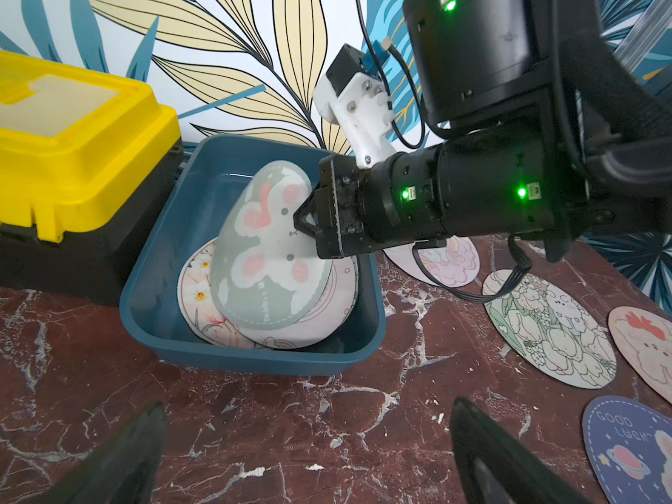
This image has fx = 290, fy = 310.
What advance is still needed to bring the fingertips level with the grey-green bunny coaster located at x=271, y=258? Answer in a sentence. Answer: I'd say 20.1 centimeters.
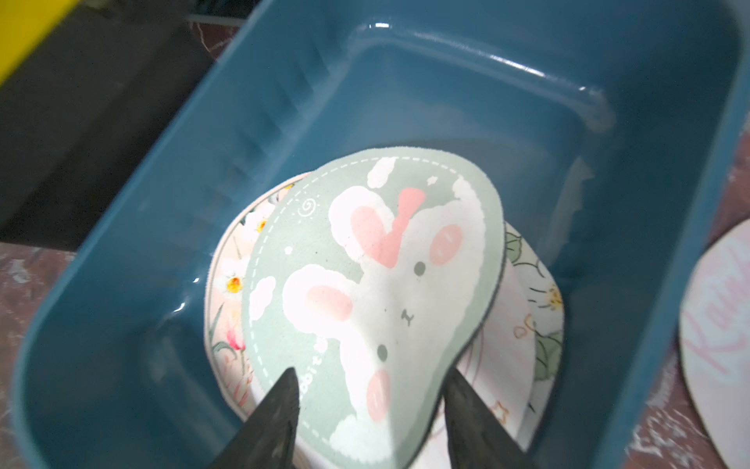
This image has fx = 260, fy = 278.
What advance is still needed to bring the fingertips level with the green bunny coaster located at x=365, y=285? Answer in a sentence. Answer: I'd say 6.7 centimeters.
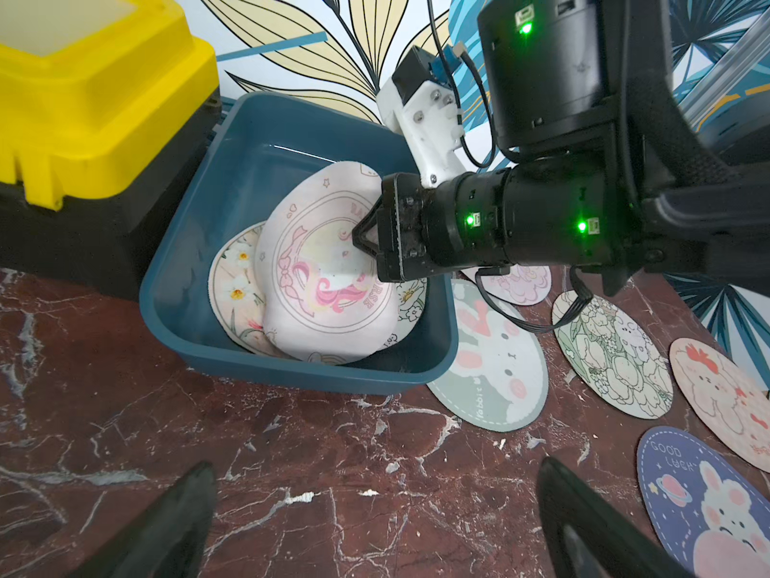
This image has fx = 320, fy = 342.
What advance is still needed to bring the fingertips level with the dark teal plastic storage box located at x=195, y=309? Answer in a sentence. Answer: I'd say 19.0 centimeters.
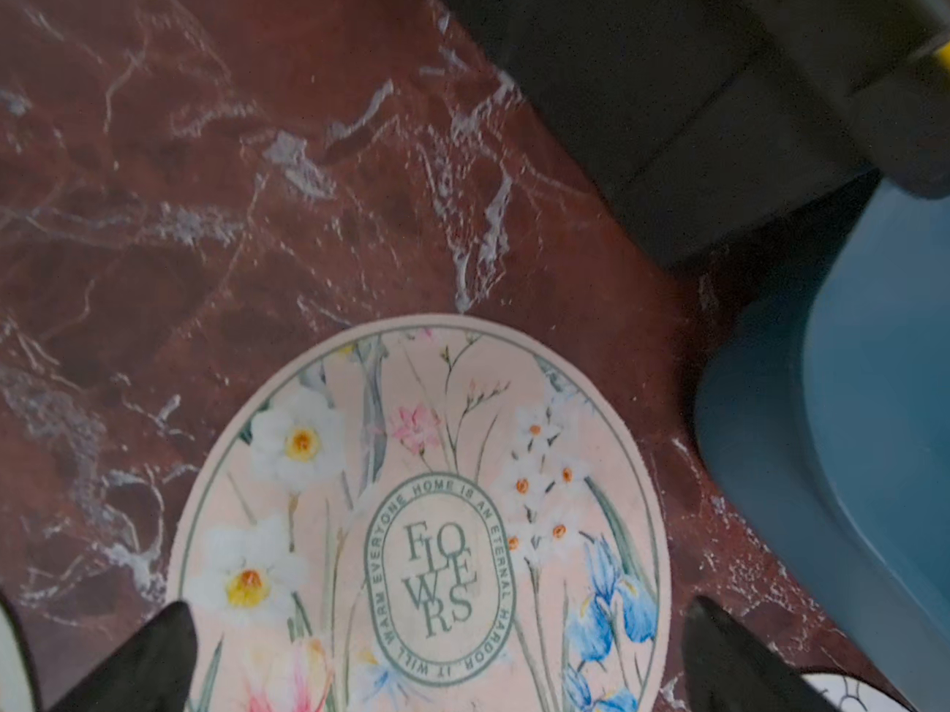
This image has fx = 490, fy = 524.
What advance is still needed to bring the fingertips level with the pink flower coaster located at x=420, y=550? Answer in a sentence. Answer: I'd say 6.4 centimeters.
